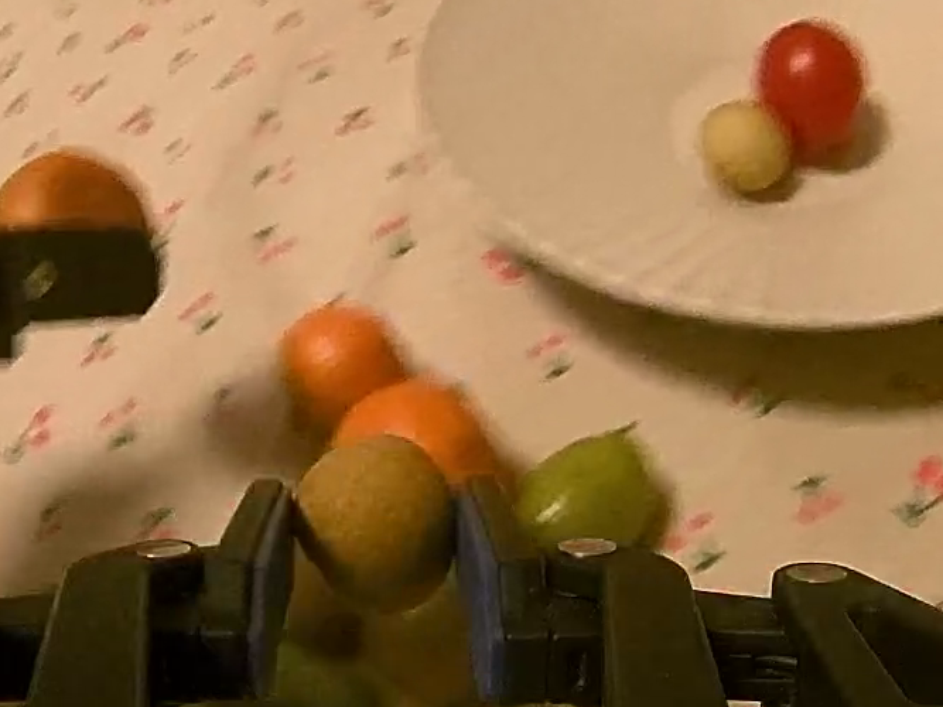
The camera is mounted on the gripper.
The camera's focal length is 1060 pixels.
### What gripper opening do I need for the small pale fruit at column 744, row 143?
Best guess: 2.8 centimetres.

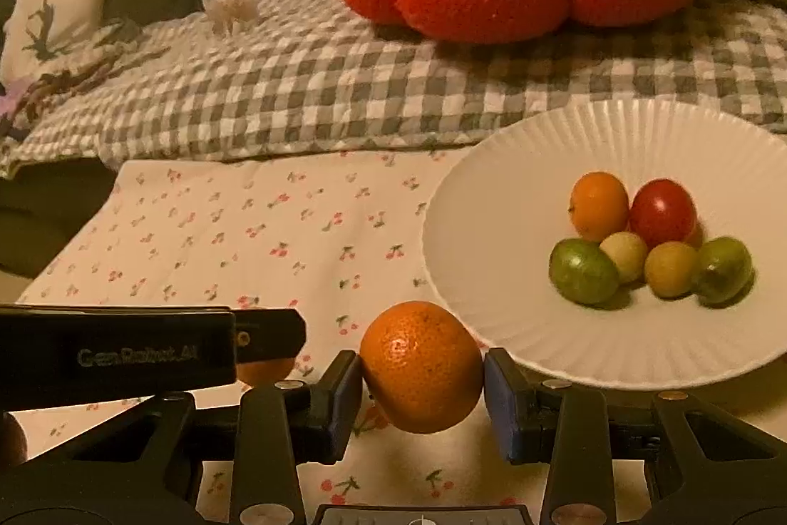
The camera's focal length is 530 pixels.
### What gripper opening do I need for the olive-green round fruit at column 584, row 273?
Best guess: 3.4 centimetres.

